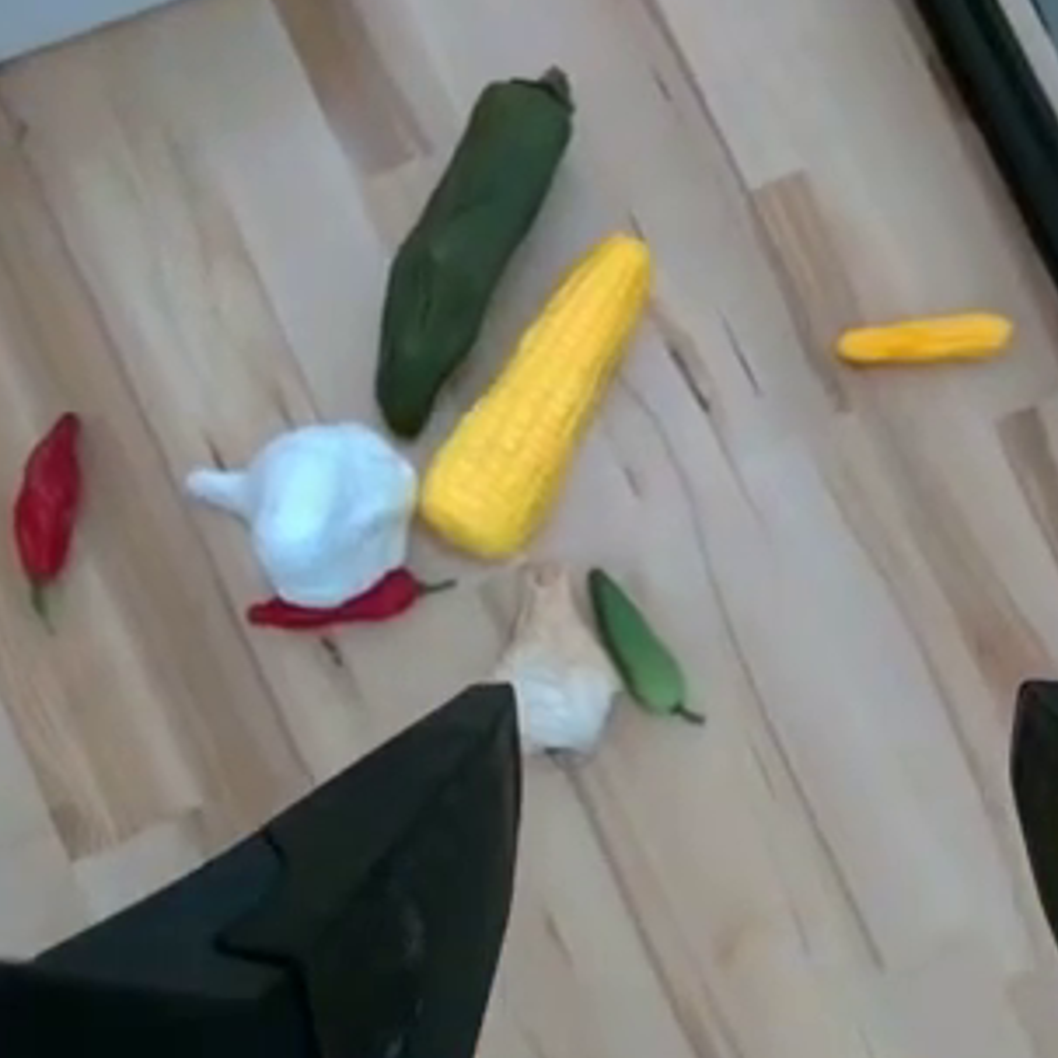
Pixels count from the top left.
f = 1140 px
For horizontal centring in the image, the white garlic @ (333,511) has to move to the right.
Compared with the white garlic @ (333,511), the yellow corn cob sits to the right in the photo.
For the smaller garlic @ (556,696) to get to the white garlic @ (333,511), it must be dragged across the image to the left.
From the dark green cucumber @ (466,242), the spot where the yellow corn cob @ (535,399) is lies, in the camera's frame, 2.4 cm to the right, 5.3 cm down and 0.7 cm back.
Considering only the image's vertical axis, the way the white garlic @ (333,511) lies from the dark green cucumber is down.
